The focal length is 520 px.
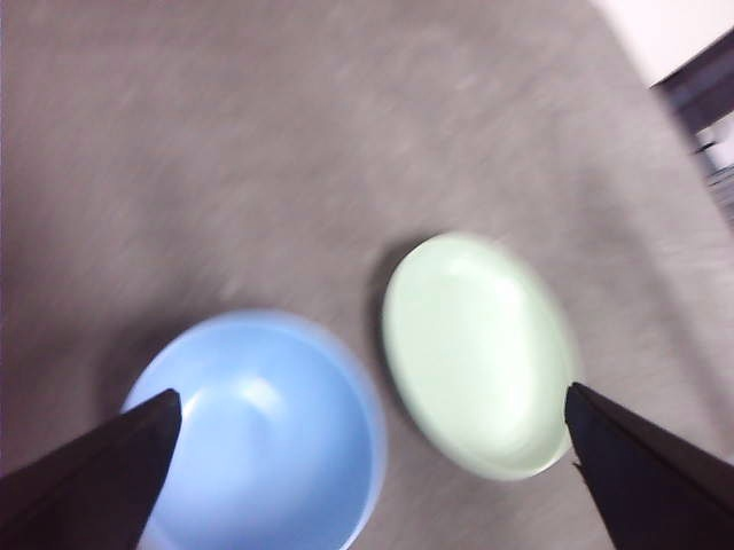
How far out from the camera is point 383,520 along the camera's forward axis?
1.123ft

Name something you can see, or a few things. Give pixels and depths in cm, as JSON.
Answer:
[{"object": "bowl", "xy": [258, 430], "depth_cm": 31.8}, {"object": "plate", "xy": [476, 350], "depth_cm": 43.8}]

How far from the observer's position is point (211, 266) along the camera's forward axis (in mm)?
346

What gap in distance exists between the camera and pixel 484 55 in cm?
65.4

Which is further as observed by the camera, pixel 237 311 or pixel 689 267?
pixel 689 267

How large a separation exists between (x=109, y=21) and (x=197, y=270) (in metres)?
0.199

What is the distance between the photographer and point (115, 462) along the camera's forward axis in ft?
0.315

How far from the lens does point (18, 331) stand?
0.900 ft

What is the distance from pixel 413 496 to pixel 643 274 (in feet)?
1.496

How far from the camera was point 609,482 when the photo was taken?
0.332 feet

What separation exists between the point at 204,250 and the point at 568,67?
656 millimetres

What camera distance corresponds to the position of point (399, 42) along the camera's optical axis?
56.3 cm

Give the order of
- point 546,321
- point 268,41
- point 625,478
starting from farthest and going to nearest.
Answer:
point 546,321 > point 268,41 > point 625,478

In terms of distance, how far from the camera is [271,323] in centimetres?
30.7

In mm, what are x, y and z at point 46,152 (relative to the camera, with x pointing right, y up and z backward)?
(-199, 74, -316)

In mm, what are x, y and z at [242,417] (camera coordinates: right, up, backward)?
(-81, -87, -317)

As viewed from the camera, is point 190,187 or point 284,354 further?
point 190,187

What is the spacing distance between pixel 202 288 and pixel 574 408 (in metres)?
0.272
